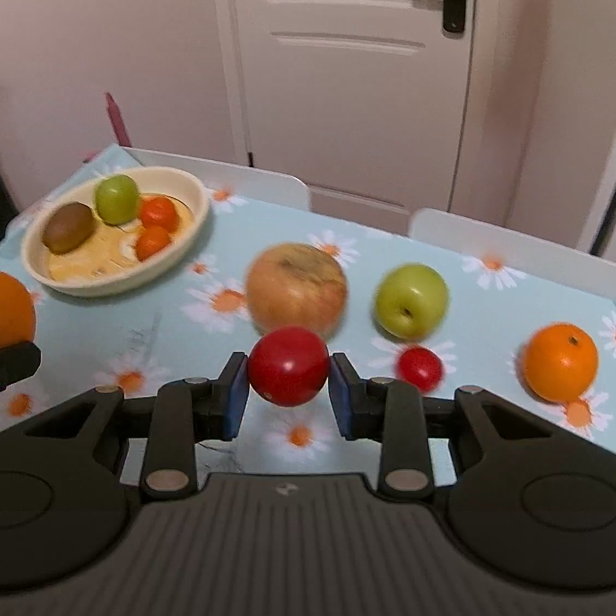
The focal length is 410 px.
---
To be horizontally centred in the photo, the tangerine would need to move left.
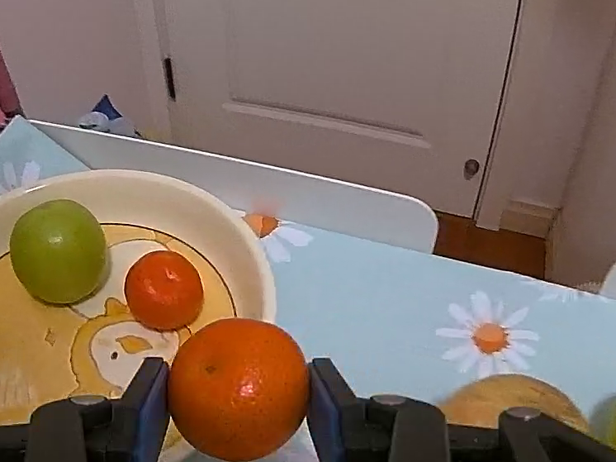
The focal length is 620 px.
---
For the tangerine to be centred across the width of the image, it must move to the right.
